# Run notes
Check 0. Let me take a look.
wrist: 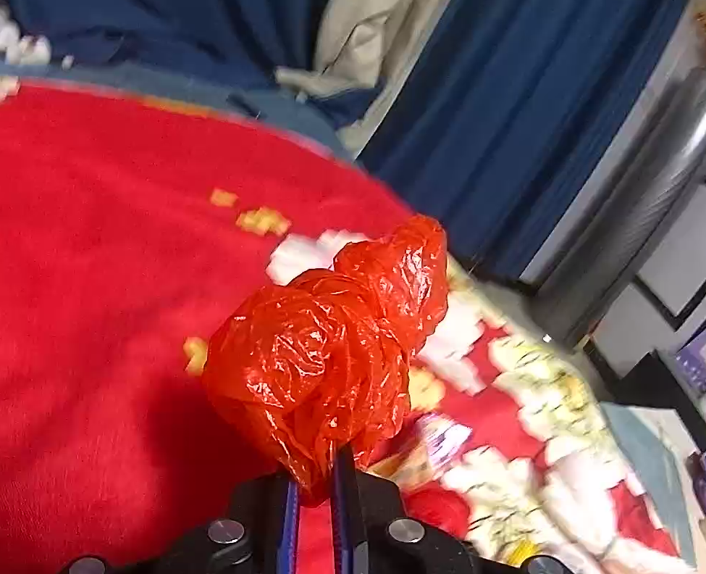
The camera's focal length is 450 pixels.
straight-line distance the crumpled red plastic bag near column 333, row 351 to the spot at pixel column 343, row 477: 1.3 inches
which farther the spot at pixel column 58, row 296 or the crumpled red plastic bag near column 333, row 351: The spot at pixel column 58, row 296
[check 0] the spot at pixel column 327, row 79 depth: 53.5 inches
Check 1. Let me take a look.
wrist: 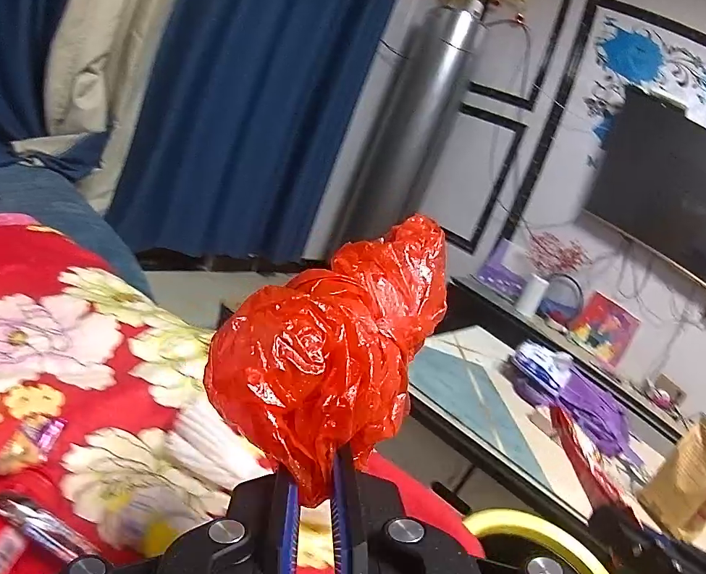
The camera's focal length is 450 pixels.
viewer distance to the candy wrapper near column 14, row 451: 7.8 inches
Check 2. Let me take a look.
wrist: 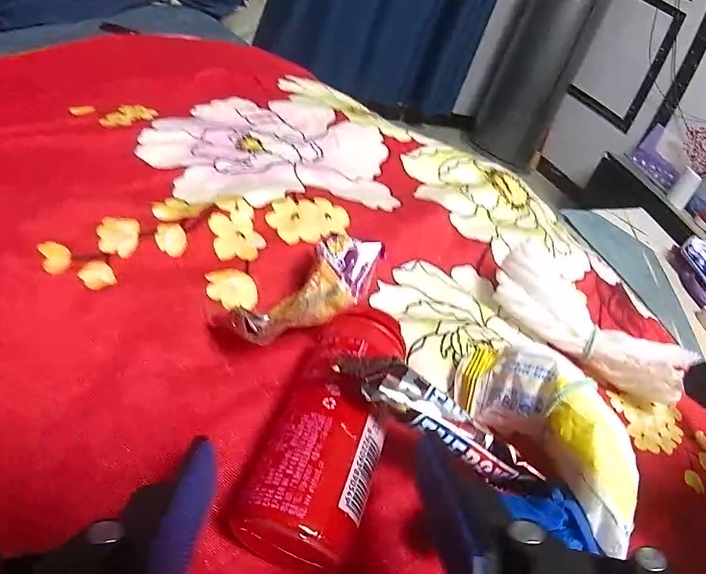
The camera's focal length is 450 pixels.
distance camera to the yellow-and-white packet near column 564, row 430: 5.7 inches
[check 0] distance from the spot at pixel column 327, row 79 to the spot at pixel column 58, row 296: 54.1 inches
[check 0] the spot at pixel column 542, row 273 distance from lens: 96.4 inches
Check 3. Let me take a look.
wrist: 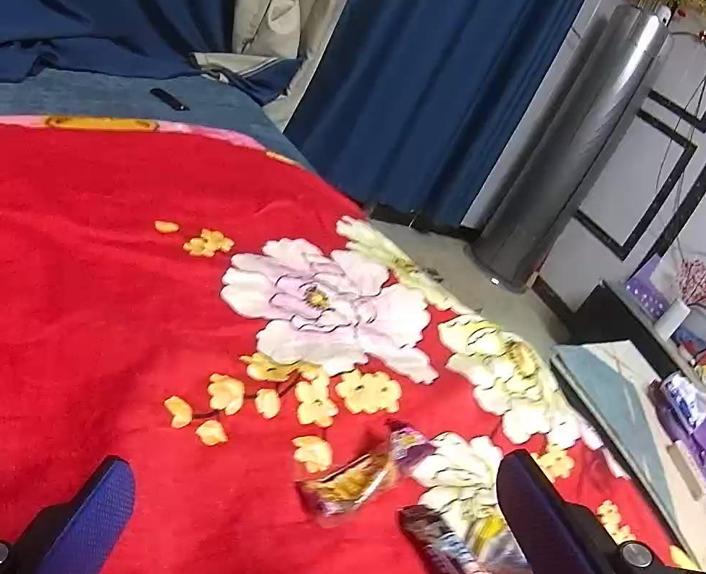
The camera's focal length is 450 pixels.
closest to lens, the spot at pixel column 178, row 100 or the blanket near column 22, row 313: The blanket near column 22, row 313
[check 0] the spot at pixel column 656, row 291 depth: 82.0 inches
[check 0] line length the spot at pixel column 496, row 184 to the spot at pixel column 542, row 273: 29.9 inches
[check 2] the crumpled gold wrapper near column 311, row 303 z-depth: 6.7 inches
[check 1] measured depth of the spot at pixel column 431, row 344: 45.4 inches
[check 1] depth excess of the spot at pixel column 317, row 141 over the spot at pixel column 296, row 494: 81.4 inches
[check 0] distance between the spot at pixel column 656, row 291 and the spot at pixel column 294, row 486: 103.7 inches
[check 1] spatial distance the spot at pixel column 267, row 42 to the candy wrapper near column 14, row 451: 76.0 inches
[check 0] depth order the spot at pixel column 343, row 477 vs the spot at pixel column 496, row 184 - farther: The spot at pixel column 496, row 184
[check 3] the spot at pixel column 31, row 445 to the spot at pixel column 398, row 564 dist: 7.0 inches
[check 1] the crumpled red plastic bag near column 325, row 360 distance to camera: 4.1 inches
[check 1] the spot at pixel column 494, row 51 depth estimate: 91.8 inches
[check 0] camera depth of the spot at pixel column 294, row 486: 3.6 inches
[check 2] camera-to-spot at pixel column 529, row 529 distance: 2.8 inches
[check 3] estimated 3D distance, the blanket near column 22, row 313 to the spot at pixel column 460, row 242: 100.0 inches
